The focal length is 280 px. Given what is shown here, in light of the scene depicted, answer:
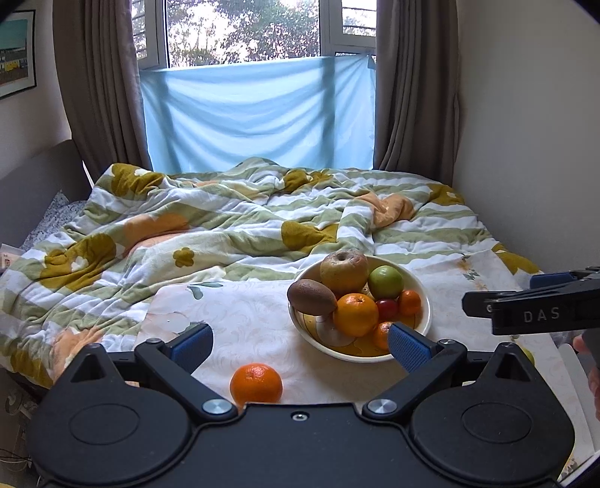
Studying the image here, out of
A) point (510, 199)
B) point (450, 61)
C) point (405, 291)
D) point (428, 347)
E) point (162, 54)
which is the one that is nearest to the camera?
point (428, 347)

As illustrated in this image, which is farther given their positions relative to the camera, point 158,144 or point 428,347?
point 158,144

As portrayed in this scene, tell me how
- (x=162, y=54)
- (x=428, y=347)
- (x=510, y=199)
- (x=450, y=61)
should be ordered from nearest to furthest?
1. (x=428, y=347)
2. (x=510, y=199)
3. (x=450, y=61)
4. (x=162, y=54)

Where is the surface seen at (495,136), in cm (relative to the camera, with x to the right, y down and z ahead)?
(82.1, -52.8, 87.8)

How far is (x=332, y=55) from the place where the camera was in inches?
45.54

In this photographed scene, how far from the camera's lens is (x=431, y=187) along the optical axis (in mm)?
1109

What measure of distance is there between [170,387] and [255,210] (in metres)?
0.882

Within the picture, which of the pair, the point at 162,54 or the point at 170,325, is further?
the point at 162,54

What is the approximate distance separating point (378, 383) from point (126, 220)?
2.981ft

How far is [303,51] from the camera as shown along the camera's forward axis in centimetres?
115.6

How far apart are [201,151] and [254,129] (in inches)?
12.78

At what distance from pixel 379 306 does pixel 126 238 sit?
83.5 centimetres

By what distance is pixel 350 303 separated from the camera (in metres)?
0.332

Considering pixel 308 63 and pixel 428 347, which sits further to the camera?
pixel 308 63

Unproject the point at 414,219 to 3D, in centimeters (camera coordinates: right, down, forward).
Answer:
(40.7, -15.5, 93.5)

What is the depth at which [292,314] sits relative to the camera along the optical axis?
0.342 metres

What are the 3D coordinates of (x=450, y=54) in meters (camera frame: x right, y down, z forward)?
(0.731, -1.014, 0.930)

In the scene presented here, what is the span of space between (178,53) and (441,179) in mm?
1597

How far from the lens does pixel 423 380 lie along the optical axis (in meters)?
0.072

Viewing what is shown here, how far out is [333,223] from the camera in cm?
89.5

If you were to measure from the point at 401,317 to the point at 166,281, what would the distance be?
612 mm

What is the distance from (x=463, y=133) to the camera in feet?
3.632

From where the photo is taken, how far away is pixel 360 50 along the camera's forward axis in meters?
1.134
